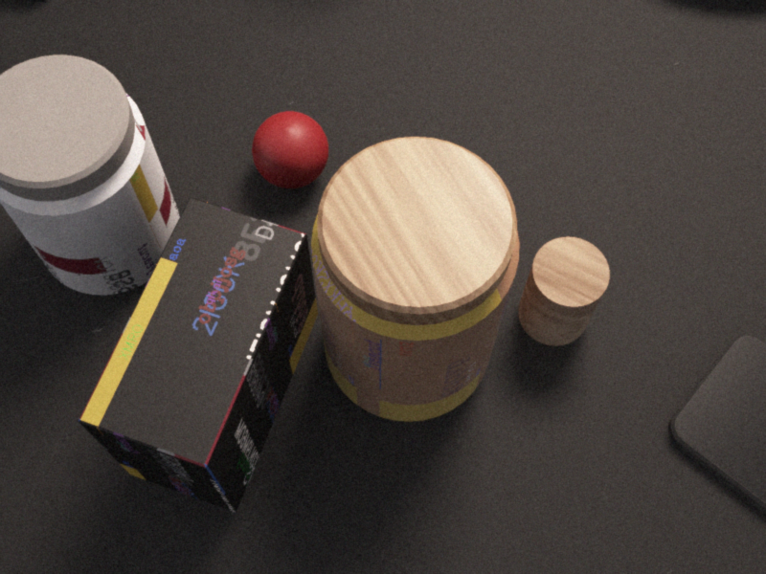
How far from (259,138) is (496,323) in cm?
17.1

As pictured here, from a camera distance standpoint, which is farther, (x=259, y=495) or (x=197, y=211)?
(x=259, y=495)

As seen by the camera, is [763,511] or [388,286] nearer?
[388,286]

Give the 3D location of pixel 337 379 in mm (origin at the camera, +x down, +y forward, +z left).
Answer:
(44, 468, 22)

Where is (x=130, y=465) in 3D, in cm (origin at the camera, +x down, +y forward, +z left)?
(7.9, 43.7, 11.2)

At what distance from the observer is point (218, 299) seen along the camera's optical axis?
0.403m

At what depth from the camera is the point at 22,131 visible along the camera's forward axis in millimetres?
411

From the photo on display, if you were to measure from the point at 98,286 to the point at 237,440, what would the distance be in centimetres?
12.5

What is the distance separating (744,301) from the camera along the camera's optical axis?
0.502 m

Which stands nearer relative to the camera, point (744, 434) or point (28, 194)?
point (28, 194)

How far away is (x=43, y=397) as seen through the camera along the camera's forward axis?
0.479 m

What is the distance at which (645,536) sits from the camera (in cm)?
45.4

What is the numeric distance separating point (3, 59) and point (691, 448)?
0.426 m

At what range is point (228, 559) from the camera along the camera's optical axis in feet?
1.471

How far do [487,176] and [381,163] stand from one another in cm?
4.1

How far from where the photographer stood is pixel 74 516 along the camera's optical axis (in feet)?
1.496

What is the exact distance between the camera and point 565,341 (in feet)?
1.597
